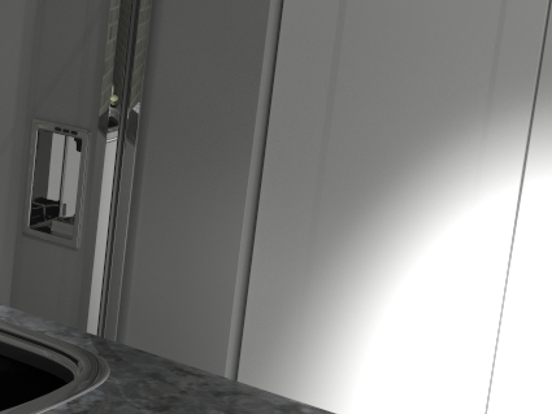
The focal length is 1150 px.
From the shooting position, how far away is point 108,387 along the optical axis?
1674mm

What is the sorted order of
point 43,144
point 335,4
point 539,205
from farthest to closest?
point 43,144 > point 335,4 > point 539,205

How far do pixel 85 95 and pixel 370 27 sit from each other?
855 millimetres

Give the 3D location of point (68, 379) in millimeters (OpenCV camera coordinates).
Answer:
(-313, 260, 1771)

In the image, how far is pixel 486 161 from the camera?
8.43 feet

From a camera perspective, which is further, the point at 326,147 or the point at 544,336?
the point at 326,147

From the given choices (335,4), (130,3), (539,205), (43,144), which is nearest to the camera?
(539,205)

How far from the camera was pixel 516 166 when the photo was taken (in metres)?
2.53

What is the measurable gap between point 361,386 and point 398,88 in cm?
72

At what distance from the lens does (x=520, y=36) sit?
8.20 feet

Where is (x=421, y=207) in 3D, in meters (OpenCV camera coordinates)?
(0.34, 0.00, 2.67)

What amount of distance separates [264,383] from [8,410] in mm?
1449

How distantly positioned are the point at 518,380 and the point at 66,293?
4.24 feet

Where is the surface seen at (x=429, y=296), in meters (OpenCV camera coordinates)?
(0.36, 0.21, 2.68)

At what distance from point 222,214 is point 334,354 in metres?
0.45

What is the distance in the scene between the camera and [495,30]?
2527mm

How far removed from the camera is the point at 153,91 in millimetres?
2987

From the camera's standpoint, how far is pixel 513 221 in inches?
100

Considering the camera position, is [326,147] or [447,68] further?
[326,147]

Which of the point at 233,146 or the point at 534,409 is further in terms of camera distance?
the point at 233,146

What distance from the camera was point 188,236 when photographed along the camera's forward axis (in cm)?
297

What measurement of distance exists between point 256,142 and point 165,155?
0.27m

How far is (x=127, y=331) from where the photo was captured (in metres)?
3.11
